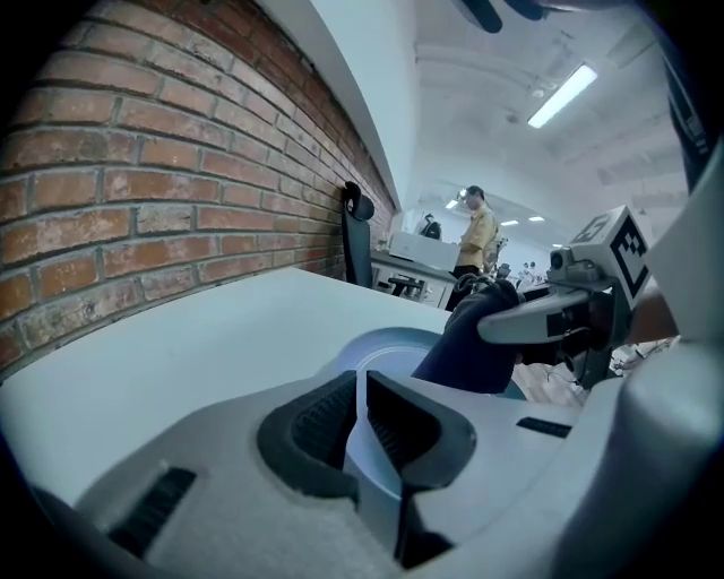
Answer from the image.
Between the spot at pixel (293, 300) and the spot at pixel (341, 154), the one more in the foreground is the spot at pixel (293, 300).
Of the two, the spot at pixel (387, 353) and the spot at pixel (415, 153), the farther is the spot at pixel (415, 153).
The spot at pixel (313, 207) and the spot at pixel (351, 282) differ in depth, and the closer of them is the spot at pixel (313, 207).
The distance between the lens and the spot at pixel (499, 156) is 1936 mm.
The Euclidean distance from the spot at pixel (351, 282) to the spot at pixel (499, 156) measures 3372 mm.
